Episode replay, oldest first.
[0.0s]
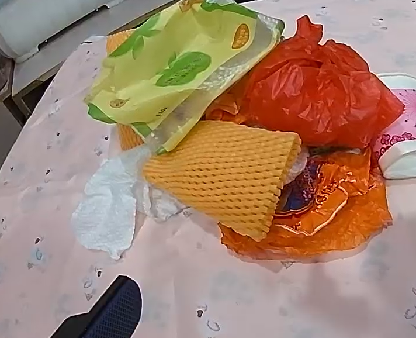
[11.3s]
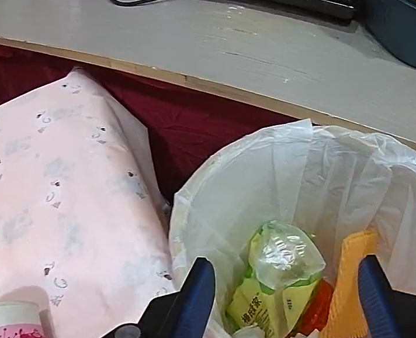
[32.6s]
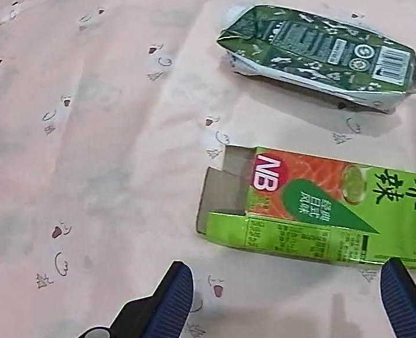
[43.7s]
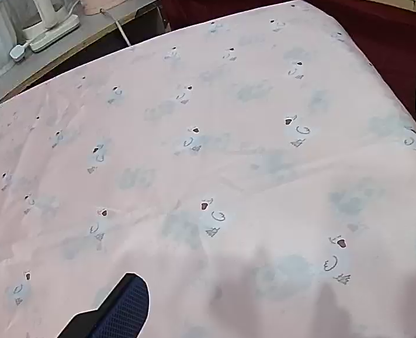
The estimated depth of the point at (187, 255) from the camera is 242 millimetres.
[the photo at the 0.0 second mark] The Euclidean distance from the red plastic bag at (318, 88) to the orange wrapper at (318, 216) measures 90 millimetres.
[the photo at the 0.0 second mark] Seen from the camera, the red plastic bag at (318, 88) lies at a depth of 240 millimetres.
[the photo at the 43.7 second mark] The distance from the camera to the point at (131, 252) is 259 millimetres.
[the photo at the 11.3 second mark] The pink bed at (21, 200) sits 324 millimetres from the camera.
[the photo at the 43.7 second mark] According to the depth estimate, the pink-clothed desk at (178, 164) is 309 millimetres from the camera.
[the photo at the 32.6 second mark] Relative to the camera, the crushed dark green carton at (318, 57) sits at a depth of 204 millimetres.
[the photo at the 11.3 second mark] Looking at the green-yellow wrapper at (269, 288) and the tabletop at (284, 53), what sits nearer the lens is the green-yellow wrapper.
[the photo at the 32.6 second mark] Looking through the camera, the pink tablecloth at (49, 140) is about 224 millimetres away.
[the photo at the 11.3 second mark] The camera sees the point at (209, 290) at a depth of 112 millimetres.
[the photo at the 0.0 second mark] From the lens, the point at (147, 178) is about 303 millimetres away.
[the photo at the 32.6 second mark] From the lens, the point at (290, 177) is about 181 millimetres away.
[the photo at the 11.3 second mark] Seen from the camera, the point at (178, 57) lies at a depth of 421 millimetres.
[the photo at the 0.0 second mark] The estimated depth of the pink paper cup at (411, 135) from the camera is 242 millimetres.
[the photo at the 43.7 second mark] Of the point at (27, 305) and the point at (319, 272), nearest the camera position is the point at (319, 272).
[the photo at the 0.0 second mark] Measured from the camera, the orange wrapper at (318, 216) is 230 millimetres away.
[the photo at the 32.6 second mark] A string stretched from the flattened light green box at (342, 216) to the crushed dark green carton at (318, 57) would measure 98 millimetres.
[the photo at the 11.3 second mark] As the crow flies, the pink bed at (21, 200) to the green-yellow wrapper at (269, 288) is 268 millimetres.
